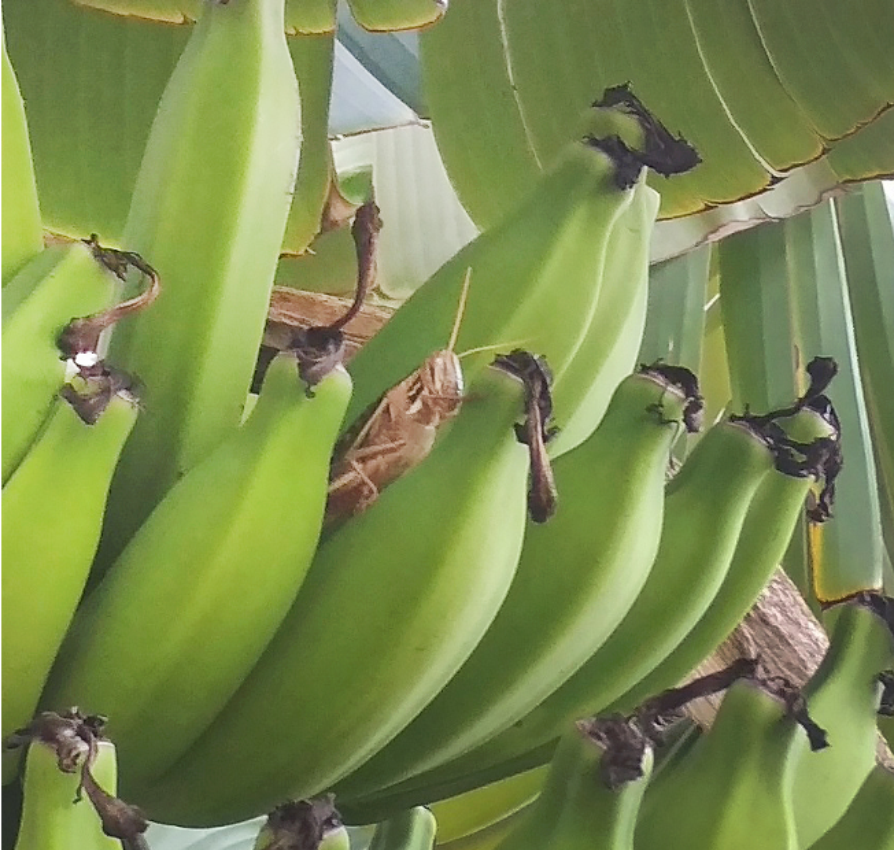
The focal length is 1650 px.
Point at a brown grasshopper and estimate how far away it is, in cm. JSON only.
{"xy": [396, 431], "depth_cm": 39.1}
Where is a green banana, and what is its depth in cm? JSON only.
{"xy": [372, 608], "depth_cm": 37.0}
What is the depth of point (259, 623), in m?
0.368
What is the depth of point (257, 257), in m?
0.405
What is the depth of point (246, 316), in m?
0.407
